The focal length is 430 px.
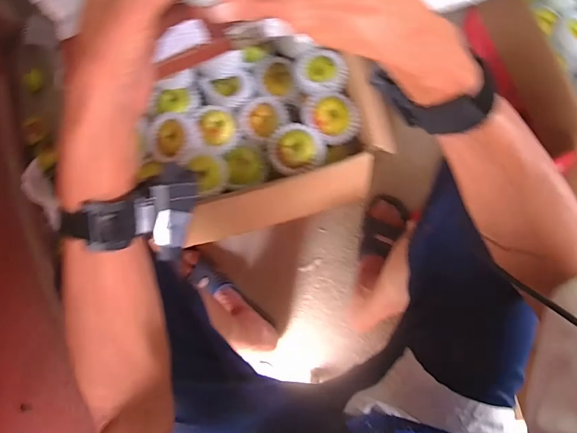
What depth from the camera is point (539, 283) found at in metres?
0.316

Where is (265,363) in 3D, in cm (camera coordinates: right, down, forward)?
(-5.3, 29.9, 82.8)

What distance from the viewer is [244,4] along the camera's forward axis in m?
0.251

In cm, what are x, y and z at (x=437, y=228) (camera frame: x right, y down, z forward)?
(16.3, 1.6, 45.1)

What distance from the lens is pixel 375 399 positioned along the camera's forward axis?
46.7 cm

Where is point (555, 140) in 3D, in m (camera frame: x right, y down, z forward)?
(0.507, -0.133, 0.686)

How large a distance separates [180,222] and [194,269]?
1.712ft

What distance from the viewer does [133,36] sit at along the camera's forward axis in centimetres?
22.8

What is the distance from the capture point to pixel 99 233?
26.8 centimetres

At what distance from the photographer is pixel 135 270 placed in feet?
0.972

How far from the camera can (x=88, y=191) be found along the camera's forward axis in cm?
26.1

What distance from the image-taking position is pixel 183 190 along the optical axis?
290 mm

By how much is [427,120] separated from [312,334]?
0.637 metres

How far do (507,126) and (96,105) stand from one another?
25.9 cm

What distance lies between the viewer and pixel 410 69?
8.79 inches
